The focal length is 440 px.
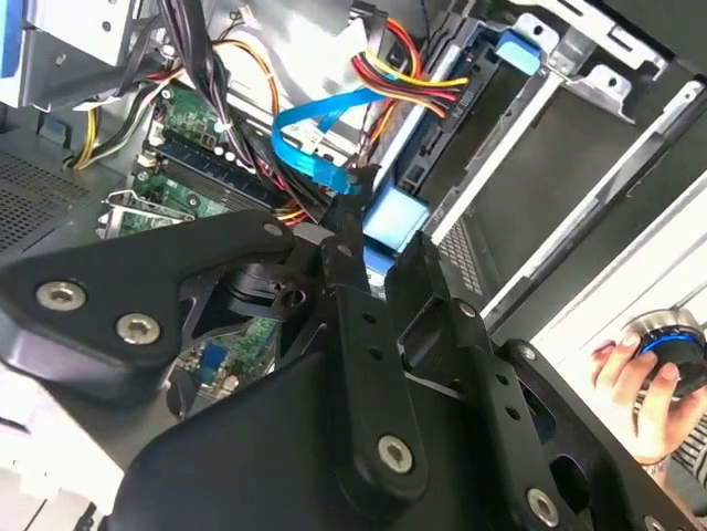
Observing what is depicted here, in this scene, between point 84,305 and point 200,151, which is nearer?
point 84,305

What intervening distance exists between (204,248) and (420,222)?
5.12 inches

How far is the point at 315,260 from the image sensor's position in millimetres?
113

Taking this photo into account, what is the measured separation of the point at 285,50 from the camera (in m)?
0.31

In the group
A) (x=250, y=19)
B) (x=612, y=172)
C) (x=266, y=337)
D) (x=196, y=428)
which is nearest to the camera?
(x=196, y=428)

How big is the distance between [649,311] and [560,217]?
25.8 cm

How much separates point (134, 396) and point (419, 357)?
0.234 ft

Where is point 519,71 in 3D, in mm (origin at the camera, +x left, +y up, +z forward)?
(-67, 76, 172)

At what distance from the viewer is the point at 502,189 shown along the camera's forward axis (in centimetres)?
31.5

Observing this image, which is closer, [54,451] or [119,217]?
[54,451]

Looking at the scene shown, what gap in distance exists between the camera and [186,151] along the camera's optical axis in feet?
1.06

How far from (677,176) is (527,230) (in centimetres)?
9.5

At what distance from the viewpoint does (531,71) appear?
0.16m

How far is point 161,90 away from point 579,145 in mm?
280

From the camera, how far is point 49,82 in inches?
7.68

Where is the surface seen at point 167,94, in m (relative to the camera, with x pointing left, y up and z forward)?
(0.134, 0.123, 0.316)

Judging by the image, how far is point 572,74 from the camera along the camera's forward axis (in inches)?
6.74

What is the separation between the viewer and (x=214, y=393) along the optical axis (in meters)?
0.43

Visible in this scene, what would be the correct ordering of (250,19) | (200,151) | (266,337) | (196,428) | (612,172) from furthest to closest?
1. (266,337)
2. (200,151)
3. (250,19)
4. (612,172)
5. (196,428)

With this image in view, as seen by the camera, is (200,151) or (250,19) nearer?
(250,19)

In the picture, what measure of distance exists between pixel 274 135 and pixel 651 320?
0.40 m

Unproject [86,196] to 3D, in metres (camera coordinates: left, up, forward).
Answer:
(0.197, 0.050, 0.323)

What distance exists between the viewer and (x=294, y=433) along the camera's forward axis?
0.218ft
